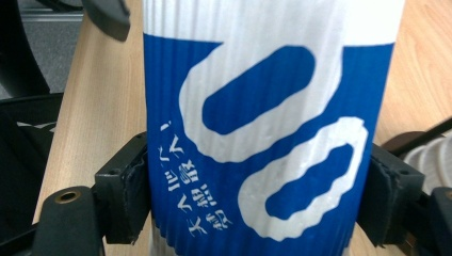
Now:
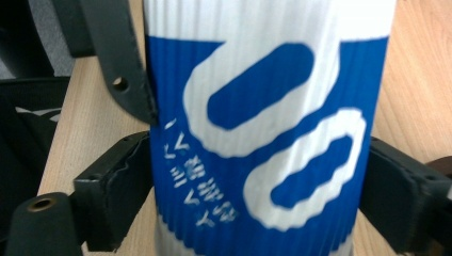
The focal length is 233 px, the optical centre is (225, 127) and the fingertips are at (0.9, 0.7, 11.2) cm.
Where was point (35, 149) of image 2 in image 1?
[36, 157]
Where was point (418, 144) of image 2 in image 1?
[381, 124]
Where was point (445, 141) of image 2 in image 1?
[405, 121]
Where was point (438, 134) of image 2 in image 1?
[399, 115]
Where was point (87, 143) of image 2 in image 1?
[83, 143]
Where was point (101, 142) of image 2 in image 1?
[95, 142]
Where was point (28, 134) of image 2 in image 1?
[29, 145]
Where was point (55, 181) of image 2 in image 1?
[56, 178]
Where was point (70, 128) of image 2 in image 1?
[67, 132]
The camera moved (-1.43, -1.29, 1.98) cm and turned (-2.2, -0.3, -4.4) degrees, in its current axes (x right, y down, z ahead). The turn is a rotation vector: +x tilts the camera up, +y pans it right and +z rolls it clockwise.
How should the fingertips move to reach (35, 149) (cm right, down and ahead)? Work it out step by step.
In image 1: (36, 157)
Lens distortion: small
Corrected for the turn = (36, 157) rotated by (2.2, 0.3, 4.4) degrees = (37, 133)
Parallax in y = 133 - 149 = -16 px
Pixels from centre = 133 - 127 = 6 px
Depth = (focal length * move down - pixels from centre * move ahead) / parallax = (233 * (-1.29) - 6 * 1.98) / (-16) = (-300.57 - 11.88) / (-16) = -312.45 / (-16) = 19.5 cm
Right of the camera: about -16.1 cm
Down from the camera: about 1.9 cm
Offset = (right, down, depth) - fingertips = (-16.1, 1.9, 19.5) - (0.9, 0.7, 11.2) = (-17.0, 1.2, 8.3) cm
Would the fingertips close on that exact spot? no
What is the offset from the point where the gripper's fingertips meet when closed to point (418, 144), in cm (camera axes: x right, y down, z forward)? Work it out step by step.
In image 1: (381, 124)
Lens distortion: small
Corrected for the turn = (381, 124) rotated by (2.2, 0.3, 4.4) degrees = (383, 127)
Parallax in x = 383 - 418 = -35 px
Pixels from centre = 383 - 225 = 158 px
Depth = (focal length * move right - pixels from centre * move ahead) / parallax = (233 * (-1.43) - 158 * 1.98) / (-35) = (-333.19 - 312.84) / (-35) = -646.03 / (-35) = 18.5 cm
Right of the camera: about 15.5 cm
Down from the camera: about 1.4 cm
Offset = (right, down, depth) - fingertips = (15.5, 1.4, 18.5) - (0.9, 0.7, 11.2) = (14.6, 0.7, 7.3) cm
Would the fingertips close on that exact spot? no
